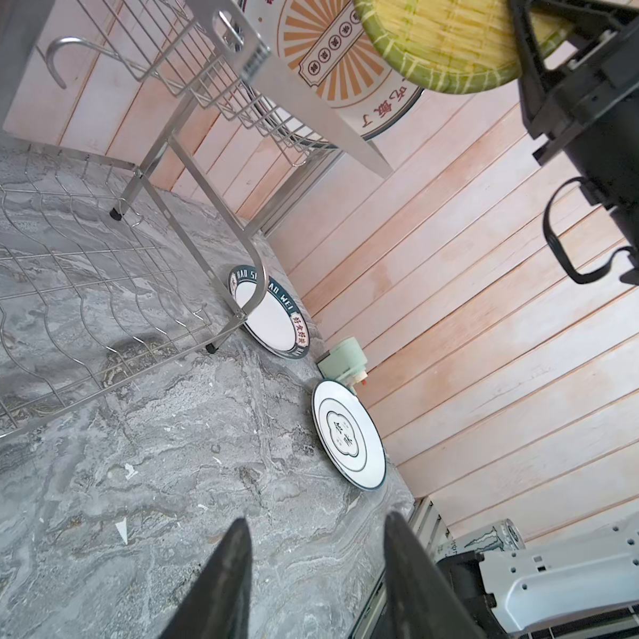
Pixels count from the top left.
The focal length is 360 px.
lateral and vertical TCP move to the yellow woven plate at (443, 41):
9.4 centimetres right / 14.6 centimetres up.
the yellow woven plate axial distance ahead of gripper:
25.4 centimetres.
